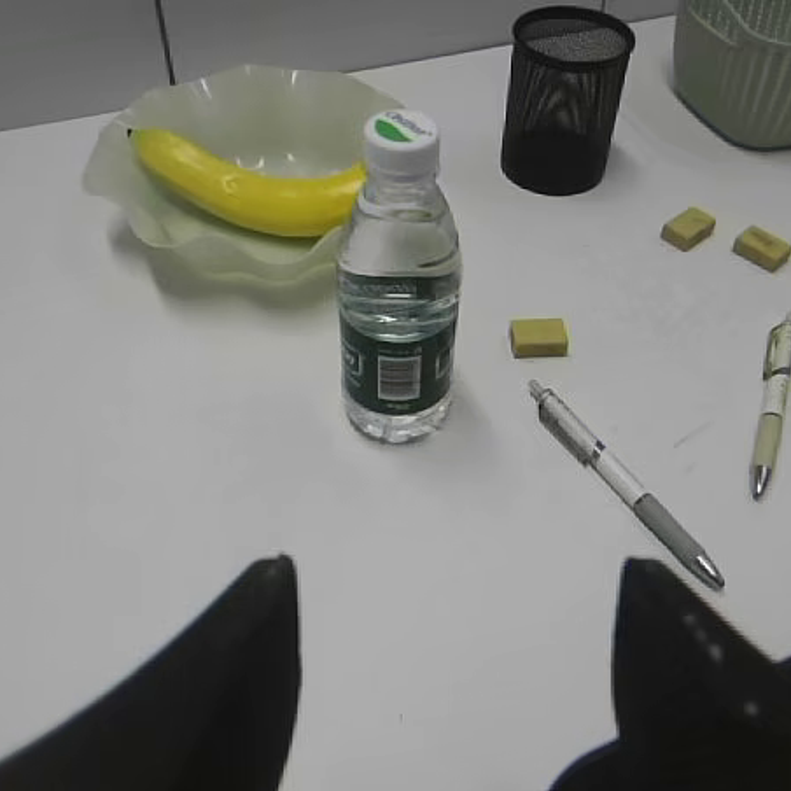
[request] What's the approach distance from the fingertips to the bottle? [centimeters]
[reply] 26.5
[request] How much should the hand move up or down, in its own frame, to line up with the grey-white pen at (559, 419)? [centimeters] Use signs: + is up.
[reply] -10.7
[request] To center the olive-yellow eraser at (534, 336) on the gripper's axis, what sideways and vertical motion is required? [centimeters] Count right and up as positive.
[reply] 5.2, -7.6
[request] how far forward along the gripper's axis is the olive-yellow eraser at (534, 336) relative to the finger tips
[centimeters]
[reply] 37.7
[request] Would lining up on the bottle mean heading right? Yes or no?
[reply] No
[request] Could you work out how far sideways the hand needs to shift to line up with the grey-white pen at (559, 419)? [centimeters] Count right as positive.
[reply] 6.1
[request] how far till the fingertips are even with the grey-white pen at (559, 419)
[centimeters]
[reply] 32.7
